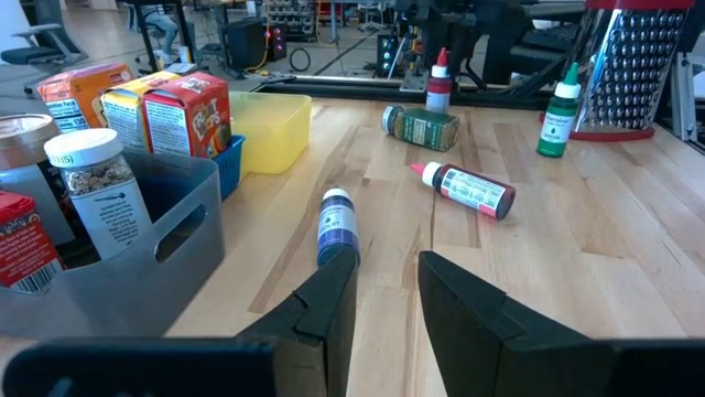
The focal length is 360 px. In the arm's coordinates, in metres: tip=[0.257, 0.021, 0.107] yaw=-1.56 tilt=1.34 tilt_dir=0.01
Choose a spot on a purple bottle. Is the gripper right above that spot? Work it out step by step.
Purple bottle: at (336, 227)
Going straight down, the gripper lands: below the picture
Offset right in the picture ≈ -0.027 m
Offset up in the picture ≈ 0.154 m
Picture right, in the arm's axes = (cos(yaw), sin(yaw)) = (cos(-1.56), sin(-1.56)) = (0.011, -1.000)
Picture up, in the arm's axes = (-sin(yaw), cos(yaw)) = (1.000, 0.011)
Move = offset right · picture right + offset up · picture up = -0.027 · (0.011, -1.000) + 0.154 · (1.000, 0.011) = (0.154, 0.029) m
Target = tip + move = (0.257, 0.021) + (0.154, 0.029) = (0.411, 0.050) m
Distance to move = √(0.154² + 0.029²) = 0.157 m
Lined up (within 0.02 m)? 0.157 ≥ 0.02, so no
